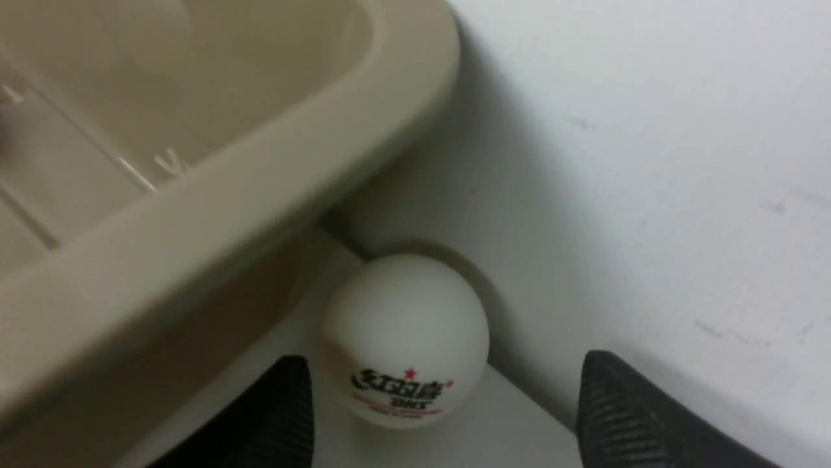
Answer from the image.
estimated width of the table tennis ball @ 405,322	4 centimeters
